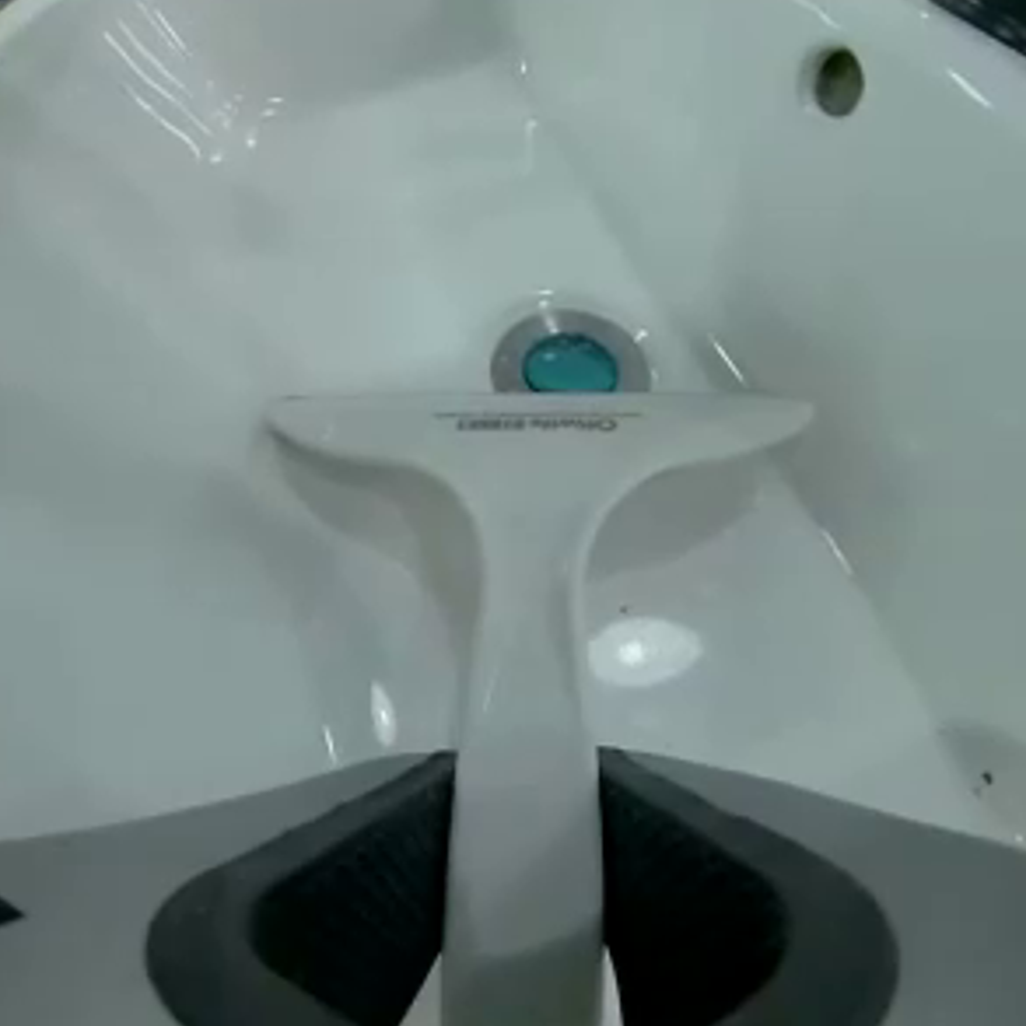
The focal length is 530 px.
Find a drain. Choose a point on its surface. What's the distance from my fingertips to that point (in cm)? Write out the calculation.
Where the fingertips would meet: pixel (501, 741), depth ≈ 10.7 cm
Drain: pixel (558, 348), depth ≈ 19.5 cm
Forward = object depth - fingertip depth = 19.5 - 10.7 = 8.8 cm
Right of the fingertips ≈ 1.6 cm
Down from the fingertips ≈ -10.7 cm
Distance = √(forward² + right² + down²) = √(8.8² + 1.6² + (-10.7)²) = 13.9 cm
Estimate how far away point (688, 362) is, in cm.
19.3
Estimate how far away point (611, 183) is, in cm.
21.2
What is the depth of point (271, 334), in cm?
19.1
